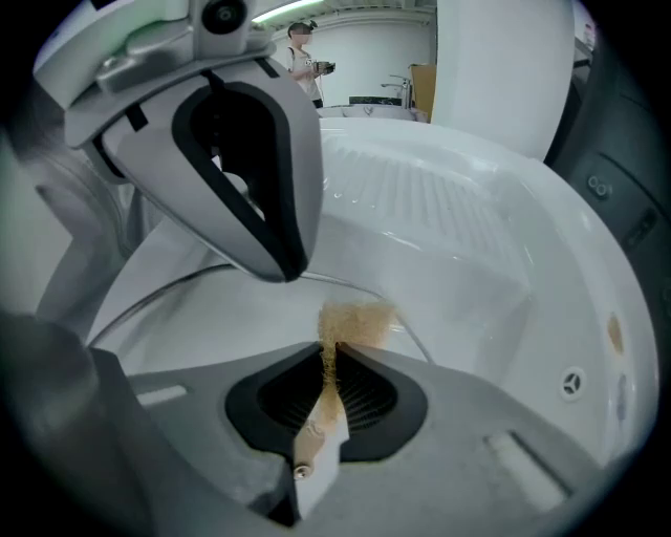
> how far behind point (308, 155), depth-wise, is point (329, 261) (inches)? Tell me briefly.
By about 3.9 inches.
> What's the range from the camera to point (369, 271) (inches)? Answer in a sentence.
The depth is 6.1 inches.
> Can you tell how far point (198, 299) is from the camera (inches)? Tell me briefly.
Looks like 6.2 inches.
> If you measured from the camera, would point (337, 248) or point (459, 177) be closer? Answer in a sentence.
Point (337, 248) is the nearer one.
